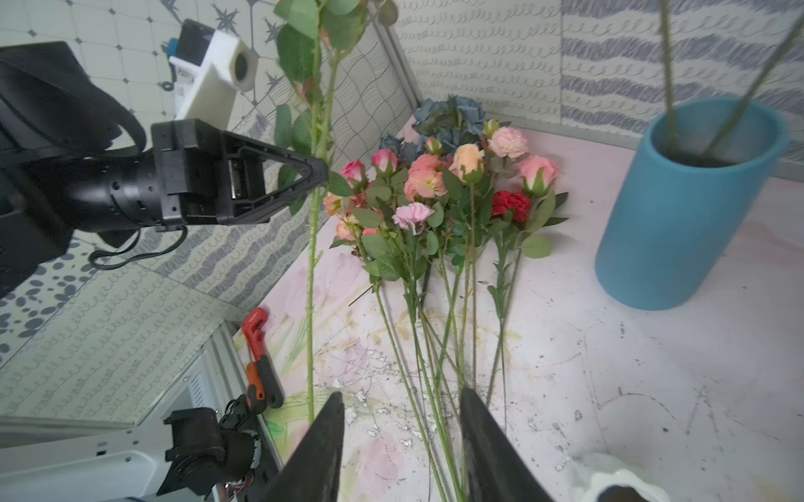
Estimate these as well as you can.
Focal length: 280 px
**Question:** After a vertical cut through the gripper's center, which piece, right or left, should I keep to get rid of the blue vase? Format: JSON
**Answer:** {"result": "left"}

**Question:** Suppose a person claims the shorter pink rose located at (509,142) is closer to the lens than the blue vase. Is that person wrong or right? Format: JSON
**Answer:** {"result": "wrong"}

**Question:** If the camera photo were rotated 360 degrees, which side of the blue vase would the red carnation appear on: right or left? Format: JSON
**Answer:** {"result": "left"}

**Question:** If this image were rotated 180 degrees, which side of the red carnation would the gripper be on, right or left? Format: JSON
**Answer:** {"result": "right"}

